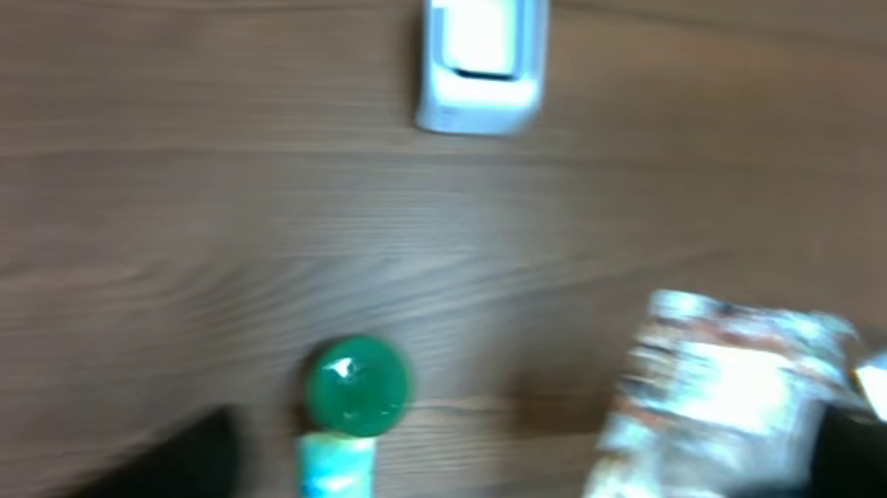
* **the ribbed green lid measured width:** 67 millimetres
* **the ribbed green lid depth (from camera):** 346 millimetres
